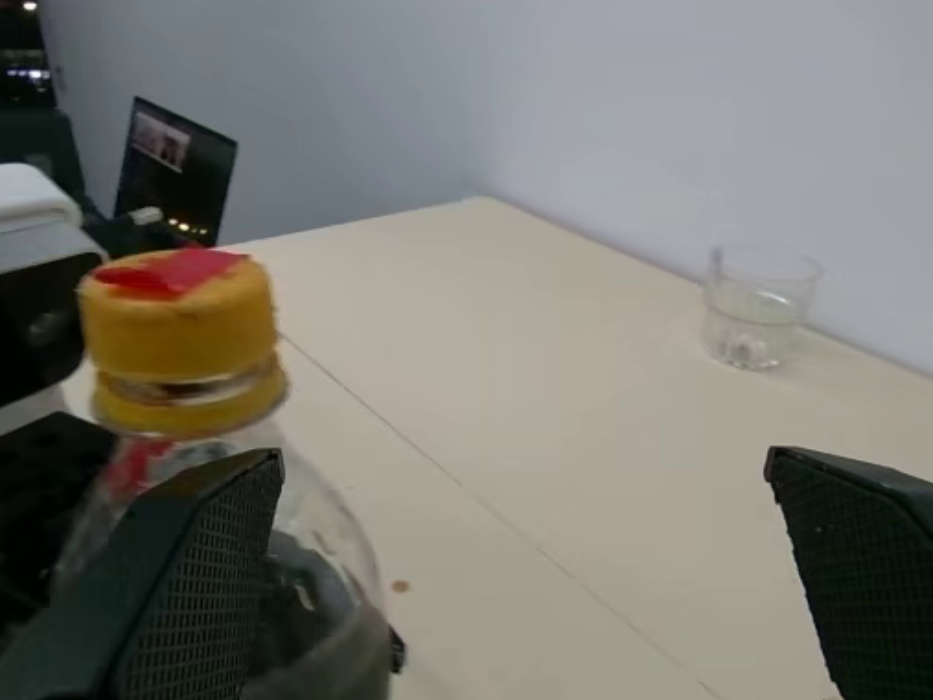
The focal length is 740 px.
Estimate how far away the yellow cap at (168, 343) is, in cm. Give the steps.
Actual size ≈ 2.7 cm
Edge pixels: (90, 355), (274, 329)
Apparent size = sqrt((274 - 90)^2 + (355 - 329)^2) = 186 px
Depth = focal length * actual size / apparent size = 740 * 2.7 / 186 = 10.7 cm
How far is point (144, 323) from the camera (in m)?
0.102
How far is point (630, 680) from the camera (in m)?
0.328
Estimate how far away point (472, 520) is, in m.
0.412
